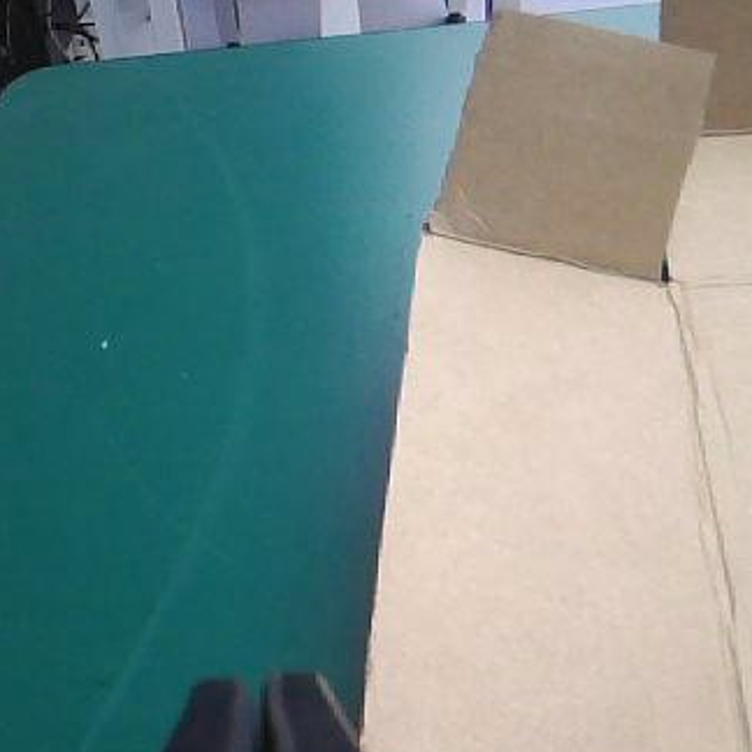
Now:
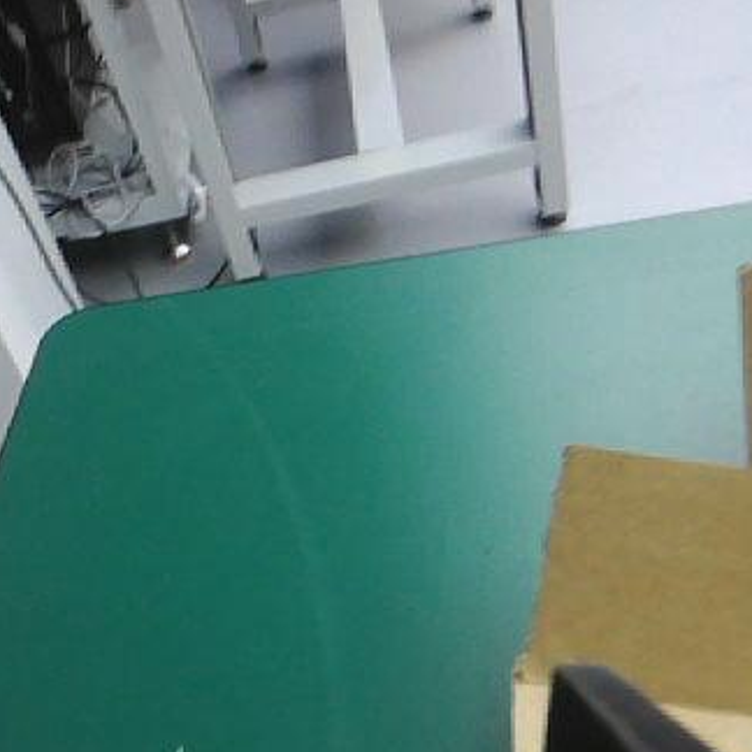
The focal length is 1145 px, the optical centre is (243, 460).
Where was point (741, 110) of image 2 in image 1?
hidden
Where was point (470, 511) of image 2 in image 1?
[400, 175]
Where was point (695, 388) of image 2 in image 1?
hidden
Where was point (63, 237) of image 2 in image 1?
hidden
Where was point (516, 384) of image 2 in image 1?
[453, 98]
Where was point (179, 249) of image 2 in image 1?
hidden
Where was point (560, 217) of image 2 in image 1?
hidden
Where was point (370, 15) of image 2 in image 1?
[344, 8]
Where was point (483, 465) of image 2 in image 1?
[417, 148]
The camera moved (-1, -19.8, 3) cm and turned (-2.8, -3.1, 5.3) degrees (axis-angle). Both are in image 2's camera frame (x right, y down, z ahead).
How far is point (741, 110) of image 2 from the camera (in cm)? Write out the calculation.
Match in image 1: hidden, so can't triangulate
Depth ≈ 200.7 cm
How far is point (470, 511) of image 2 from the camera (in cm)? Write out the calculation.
Match in image 1: (400, 175)
Lens distortion: small
Corrected for the turn = (400, 175) rotated by (2.8, 3.1, -5.3) degrees = (436, 96)
Parallax in y = 96 - 511 = -415 px
Pixels from centre = 96 - 460 = -364 px
Depth = (focal length * move down - pixels from centre * move ahead) / parallax = (1145 * (-19.8) - (-364) * 3) / (-415) = (-22671 - (-1092)) / (-415) = -21579 / (-415) = 52.0 cm
